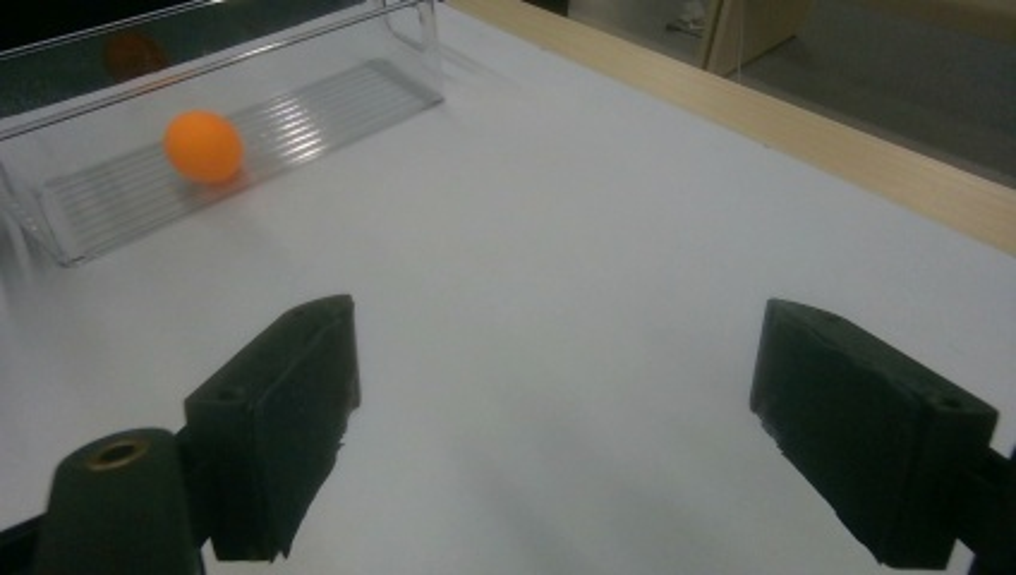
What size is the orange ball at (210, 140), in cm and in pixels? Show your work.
True size ≈ 4.0 cm
Endpoints: (179, 172), (228, 123)
Apparent size = √((228 - 179)² + (172 - 123)²) = 69 px
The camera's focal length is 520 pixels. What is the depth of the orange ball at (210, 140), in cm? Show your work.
Distance = focal length · true size / apparent size = 520 · 4.0 / 69 = 30.1 cm
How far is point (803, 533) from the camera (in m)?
0.18
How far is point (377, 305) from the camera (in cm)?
25.0
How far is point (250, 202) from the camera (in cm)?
30.5
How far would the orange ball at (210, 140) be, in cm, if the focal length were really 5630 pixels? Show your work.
Distance = focal length · true size / apparent size = 5630 · 4.0 / 69 = 326.4 cm
